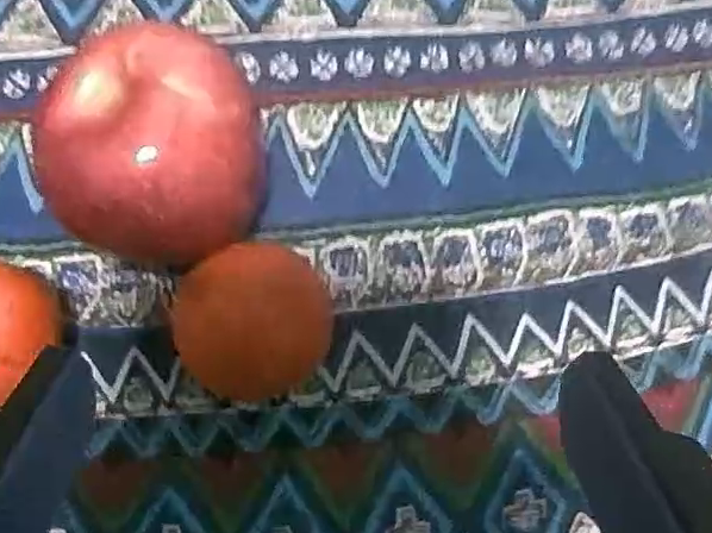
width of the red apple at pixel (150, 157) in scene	7cm.
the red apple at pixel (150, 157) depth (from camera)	19cm.
